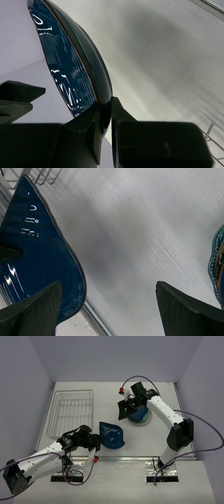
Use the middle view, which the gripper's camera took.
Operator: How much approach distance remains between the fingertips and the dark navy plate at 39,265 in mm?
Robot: 74
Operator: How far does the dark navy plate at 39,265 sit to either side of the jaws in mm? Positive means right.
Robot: -93
